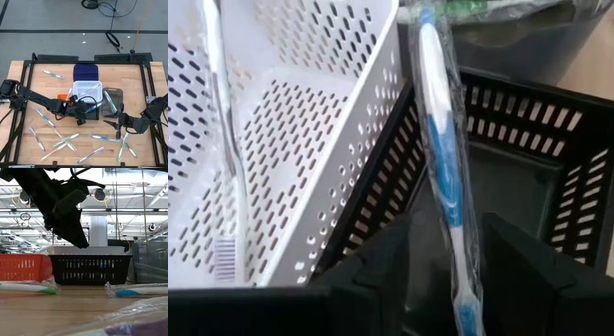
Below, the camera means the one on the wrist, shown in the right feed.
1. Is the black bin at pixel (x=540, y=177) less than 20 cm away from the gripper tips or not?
Yes.
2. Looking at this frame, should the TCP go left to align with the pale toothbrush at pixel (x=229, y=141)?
Yes.
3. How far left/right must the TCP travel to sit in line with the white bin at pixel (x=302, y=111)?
Left: 3.8 in.
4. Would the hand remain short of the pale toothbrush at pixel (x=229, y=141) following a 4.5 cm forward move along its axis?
Yes.
